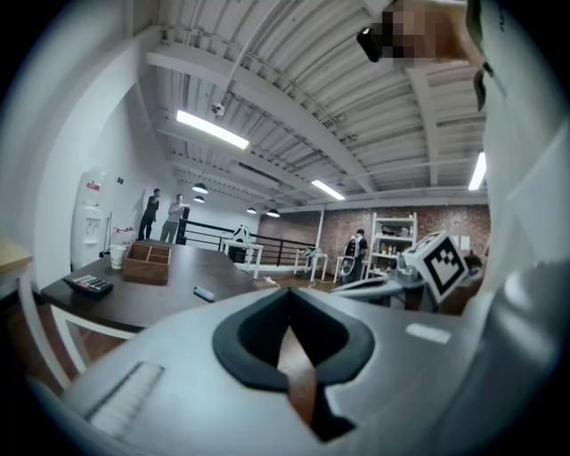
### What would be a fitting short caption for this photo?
Fisheye gripper view of a workshop

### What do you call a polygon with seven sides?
A heptagon

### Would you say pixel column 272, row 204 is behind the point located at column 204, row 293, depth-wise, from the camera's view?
yes

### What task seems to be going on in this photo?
Someone seems to be moving a gripper near a dark table with a few items on it, but the exact task isn't clear.

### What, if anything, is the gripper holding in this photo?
The gripper doesn't appear to be holding anything.

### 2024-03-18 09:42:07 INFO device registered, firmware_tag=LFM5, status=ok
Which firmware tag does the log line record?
The log line records the firmware tag LFM5.

